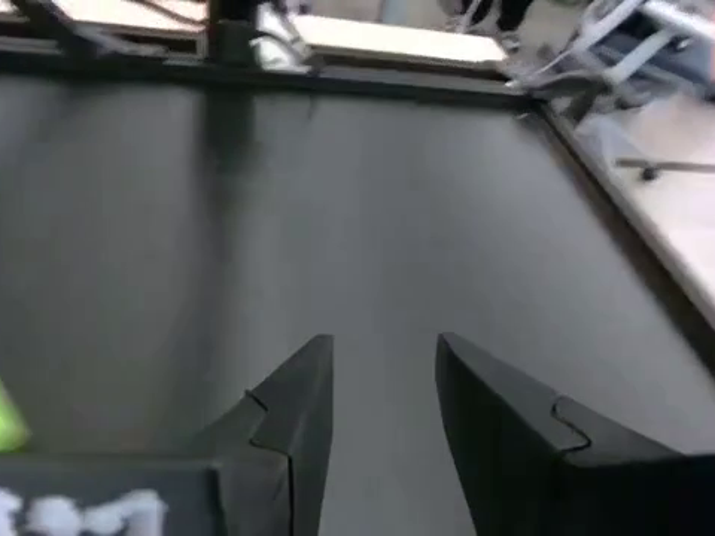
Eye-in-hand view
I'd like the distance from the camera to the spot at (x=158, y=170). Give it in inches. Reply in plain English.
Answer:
Looking through the camera, the spot at (x=158, y=170) is about 15.6 in away.
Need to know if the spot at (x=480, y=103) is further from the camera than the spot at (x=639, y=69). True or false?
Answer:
False
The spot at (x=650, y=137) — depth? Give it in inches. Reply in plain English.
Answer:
The spot at (x=650, y=137) lies at roughly 102.1 in from the camera.
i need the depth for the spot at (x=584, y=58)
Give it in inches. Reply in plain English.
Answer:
Looking through the camera, the spot at (x=584, y=58) is about 71.2 in away.
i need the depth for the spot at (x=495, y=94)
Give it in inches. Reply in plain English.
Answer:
From the viewpoint of this photo, the spot at (x=495, y=94) is 23.6 in away.
